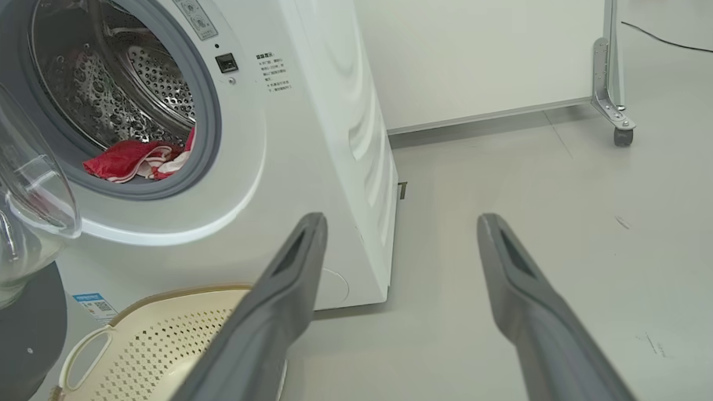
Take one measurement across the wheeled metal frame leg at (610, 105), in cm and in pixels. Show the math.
Actual size ≈ 25.1 cm
Opposite edges: (593, 50), (623, 146)
Apparent size = sqrt((623 - 593)^2 + (146 - 50)^2) = 101 px
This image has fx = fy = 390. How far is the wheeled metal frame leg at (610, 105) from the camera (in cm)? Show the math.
Depth = focal length * actual size / apparent size = 390 * 25.1 / 101 = 96.9 cm
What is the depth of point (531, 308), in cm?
7.5
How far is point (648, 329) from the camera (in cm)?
53.3
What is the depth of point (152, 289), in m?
0.651
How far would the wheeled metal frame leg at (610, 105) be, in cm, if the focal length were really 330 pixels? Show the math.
Depth = focal length * actual size / apparent size = 330 * 25.1 / 101 = 82.0 cm
